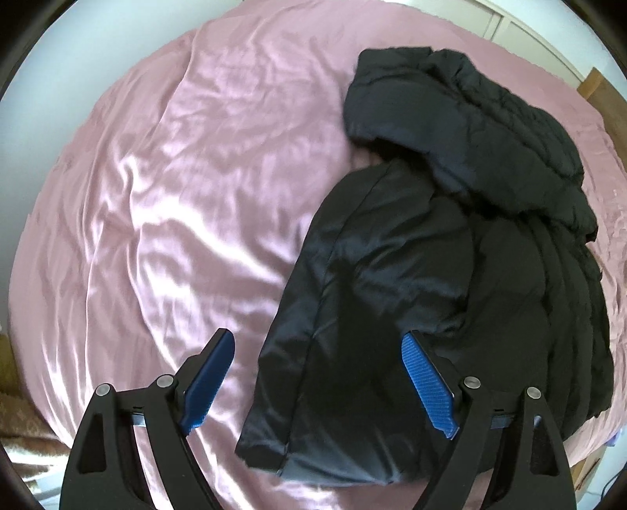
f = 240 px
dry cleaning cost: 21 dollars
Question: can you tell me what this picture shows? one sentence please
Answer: a black puffy jacket lies on a shiny pink sheet, with two black gripper fingers with blue pads open in front of it.

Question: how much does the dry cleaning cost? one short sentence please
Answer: the dry cleaning costs 21 dollars.

Question: What is the Euclidean distance between the black hooded puffer jacket located at (438, 283) and point (252, 106)?
Answer: 31.6 cm.

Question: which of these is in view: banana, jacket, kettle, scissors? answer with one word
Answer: jacket

Question: For this image, determine the depth of the pink satin bed cover located at (177, 196).
Answer: 23.1 cm.

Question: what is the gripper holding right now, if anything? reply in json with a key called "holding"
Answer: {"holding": null}

